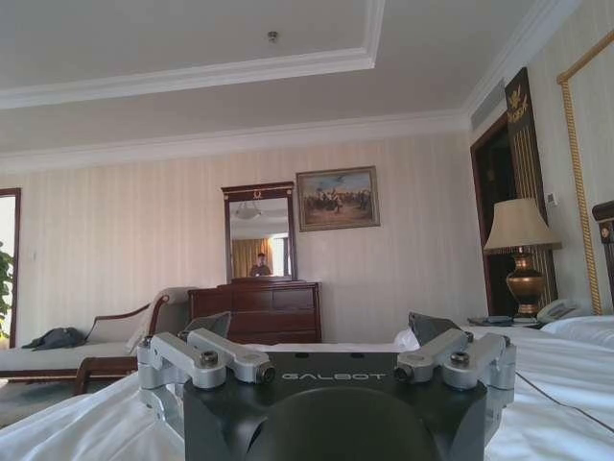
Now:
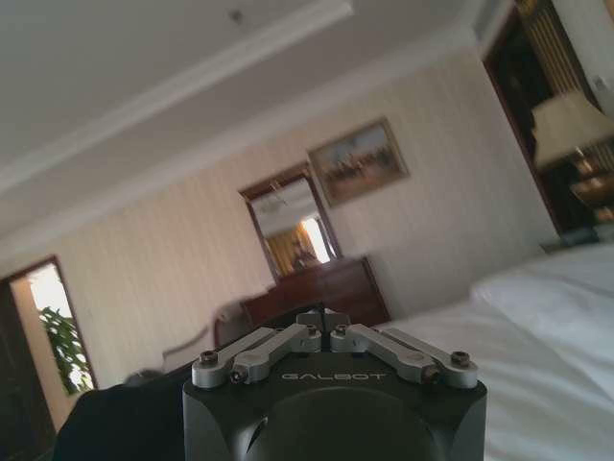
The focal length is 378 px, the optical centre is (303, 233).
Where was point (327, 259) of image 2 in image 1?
[282, 276]
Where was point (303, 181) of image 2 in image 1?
[284, 198]
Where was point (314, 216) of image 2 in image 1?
[283, 233]
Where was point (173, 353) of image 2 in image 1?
[105, 320]
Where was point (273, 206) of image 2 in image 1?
[248, 212]
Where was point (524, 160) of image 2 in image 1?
[479, 242]
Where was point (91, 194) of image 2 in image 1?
[79, 144]
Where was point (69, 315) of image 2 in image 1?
[11, 253]
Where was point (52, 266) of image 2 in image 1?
[13, 199]
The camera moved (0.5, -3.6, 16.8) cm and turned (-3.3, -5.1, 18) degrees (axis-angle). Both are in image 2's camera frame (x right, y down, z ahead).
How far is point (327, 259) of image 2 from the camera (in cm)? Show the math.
Match in image 1: (282, 276)
Lens distortion: small
With the camera's turn undone = (282, 276) rotated by (3.3, 5.1, -18) degrees = (326, 254)
Parallax in y = 254 − 259 = -5 px, too small to triangulate
Depth ≈ 348.4 cm
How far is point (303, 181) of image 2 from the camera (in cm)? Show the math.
Match in image 1: (284, 198)
Lens distortion: small
With the camera's turn undone = (284, 198) rotated by (3.3, 5.1, -18) degrees = (304, 179)
Parallax in y = 179 − 181 = -2 px, too small to triangulate
Depth ≈ 353.4 cm
